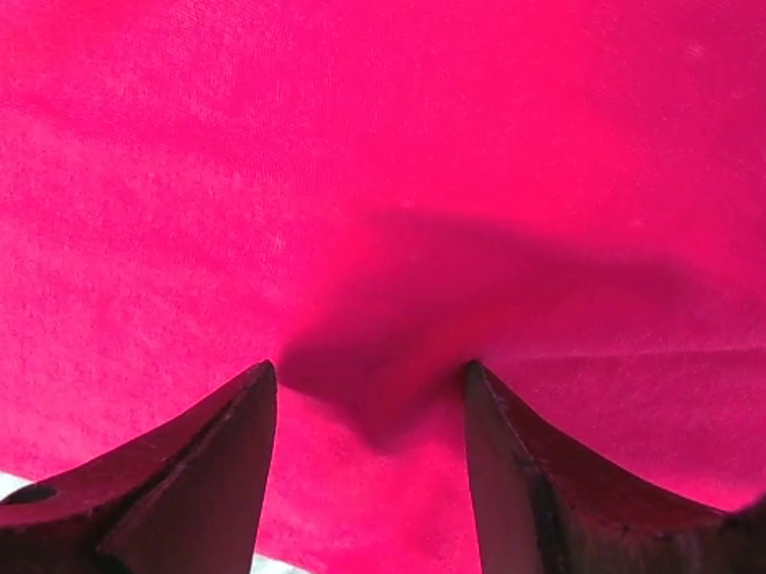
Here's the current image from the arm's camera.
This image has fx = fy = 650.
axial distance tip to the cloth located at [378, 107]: 0.024 m
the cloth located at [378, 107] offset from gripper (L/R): 0.003 m to the right
